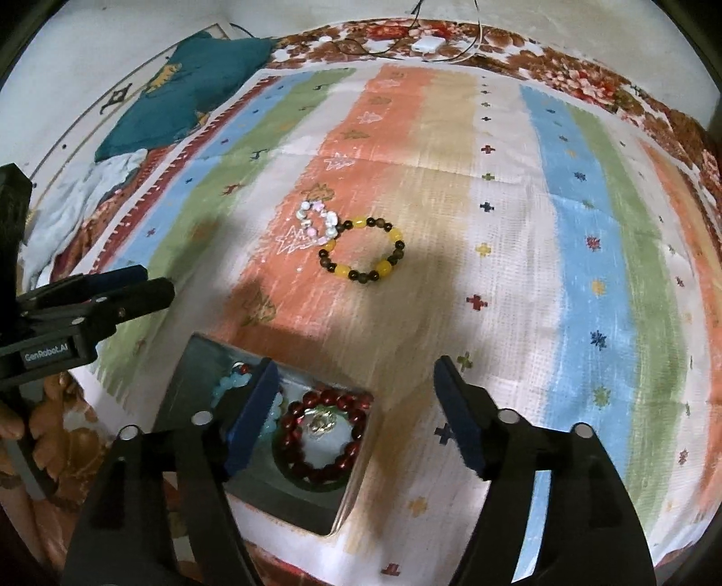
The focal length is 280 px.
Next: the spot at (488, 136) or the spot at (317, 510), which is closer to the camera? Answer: spot at (317, 510)
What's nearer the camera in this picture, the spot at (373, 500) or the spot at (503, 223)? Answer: spot at (373, 500)
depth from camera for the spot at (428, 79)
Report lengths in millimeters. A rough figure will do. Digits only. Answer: 440
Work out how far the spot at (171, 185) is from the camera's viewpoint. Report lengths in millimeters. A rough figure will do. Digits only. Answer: 397
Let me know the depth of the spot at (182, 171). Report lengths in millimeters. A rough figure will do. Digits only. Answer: 412
